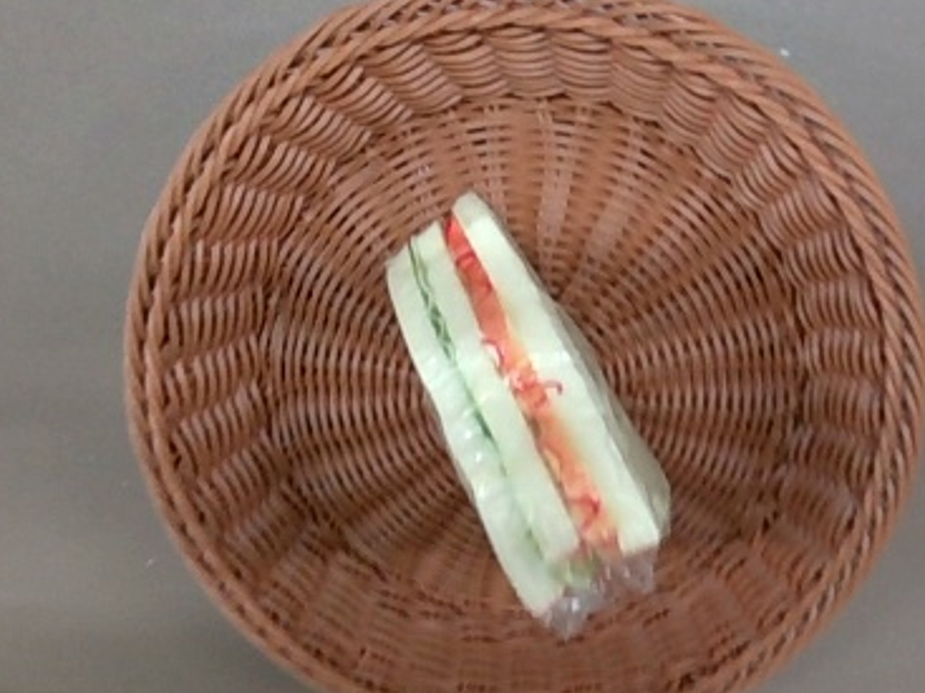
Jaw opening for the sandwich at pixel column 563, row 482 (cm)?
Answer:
About 5.6 cm.
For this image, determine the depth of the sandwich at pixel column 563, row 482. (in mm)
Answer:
About 305 mm.
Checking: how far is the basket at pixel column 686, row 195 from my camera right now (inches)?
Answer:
About 14.6 in.
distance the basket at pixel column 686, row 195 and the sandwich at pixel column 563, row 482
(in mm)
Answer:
About 136 mm.
